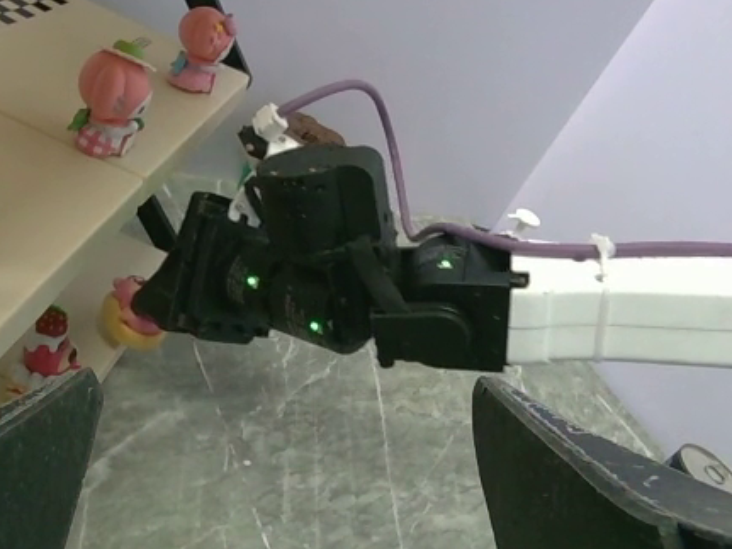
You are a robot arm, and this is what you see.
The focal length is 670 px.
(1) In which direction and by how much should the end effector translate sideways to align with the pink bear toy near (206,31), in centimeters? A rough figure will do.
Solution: Maybe 7 cm to the left.
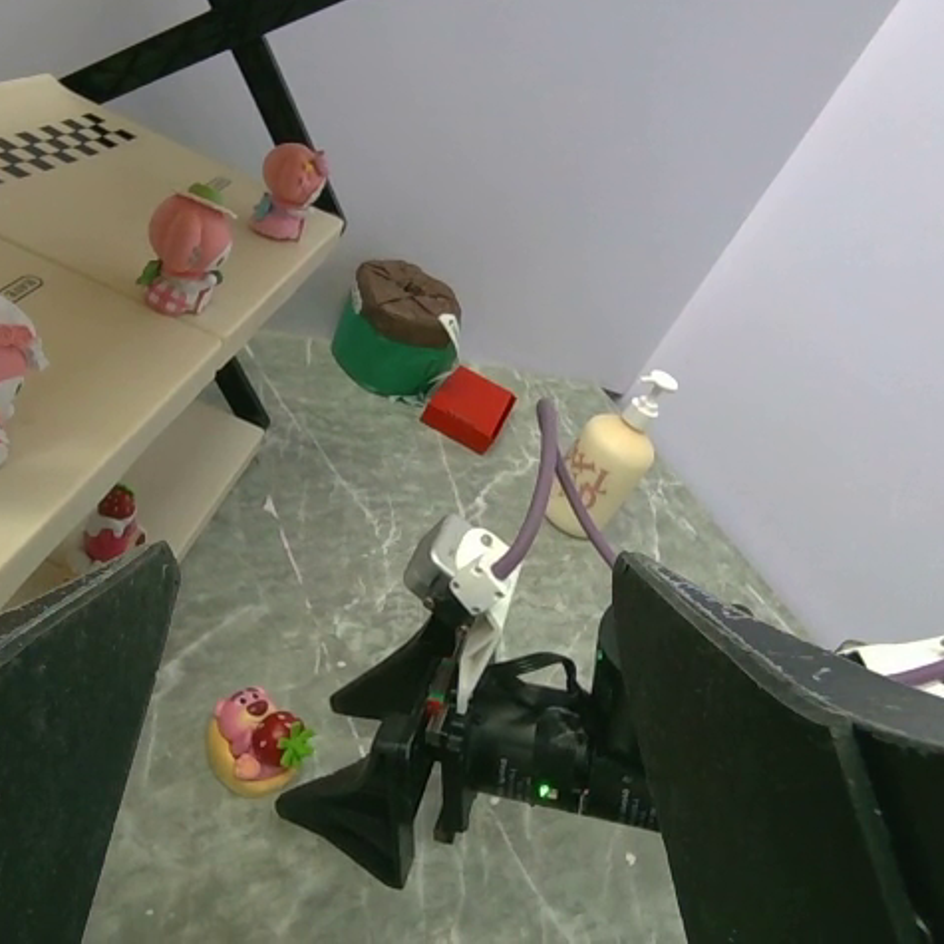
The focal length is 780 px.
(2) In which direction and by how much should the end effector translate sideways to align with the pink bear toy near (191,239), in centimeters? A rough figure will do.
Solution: Maybe 10 cm to the left.
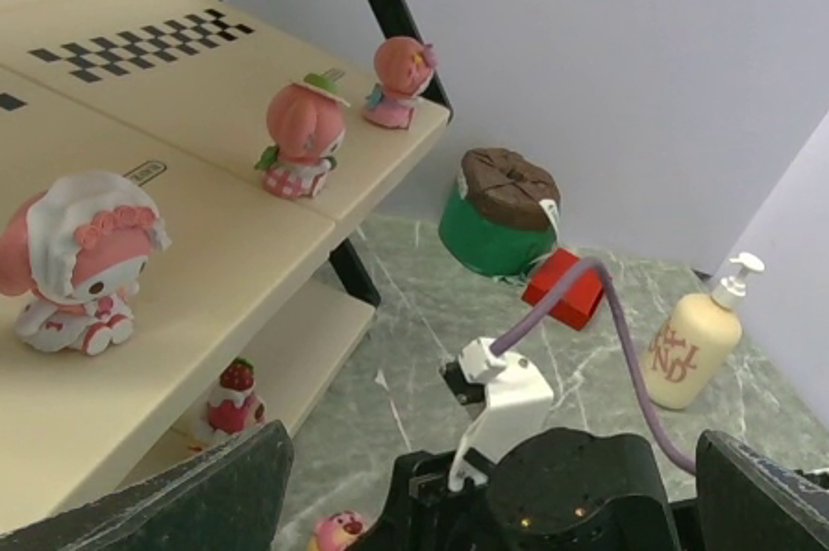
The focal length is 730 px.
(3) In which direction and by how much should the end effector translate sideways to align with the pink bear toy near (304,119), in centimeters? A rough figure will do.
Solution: Maybe 10 cm to the left.
